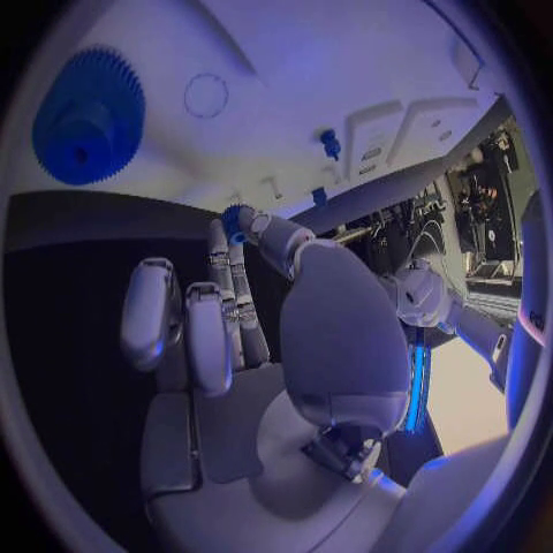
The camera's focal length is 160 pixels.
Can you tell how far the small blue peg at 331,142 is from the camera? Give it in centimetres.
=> 10.8 centimetres.
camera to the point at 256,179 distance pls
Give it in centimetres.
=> 14.9 centimetres.
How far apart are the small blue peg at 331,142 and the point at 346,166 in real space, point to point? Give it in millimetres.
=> 77 millimetres.
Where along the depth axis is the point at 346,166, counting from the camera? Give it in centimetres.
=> 16.7 centimetres.
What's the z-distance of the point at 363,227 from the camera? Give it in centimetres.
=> 143.3 centimetres.
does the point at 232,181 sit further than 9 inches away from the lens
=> No.
